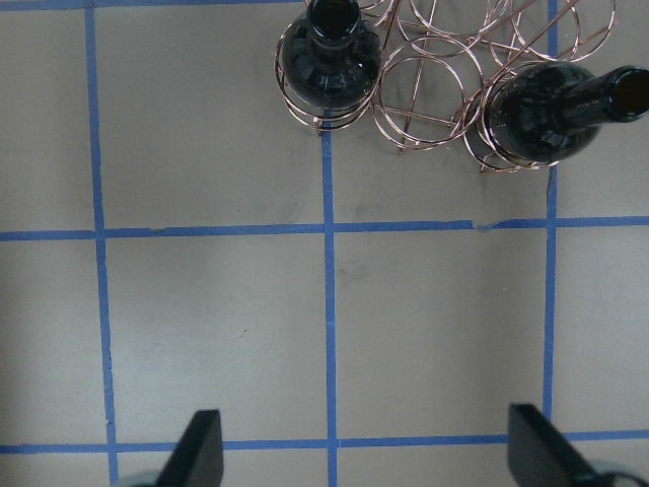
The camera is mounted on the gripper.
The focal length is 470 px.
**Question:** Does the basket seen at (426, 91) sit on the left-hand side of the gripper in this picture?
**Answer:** No.

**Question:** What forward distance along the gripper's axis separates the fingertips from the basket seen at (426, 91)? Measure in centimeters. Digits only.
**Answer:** 34.3

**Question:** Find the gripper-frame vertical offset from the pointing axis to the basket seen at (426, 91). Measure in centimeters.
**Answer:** up by 18.4

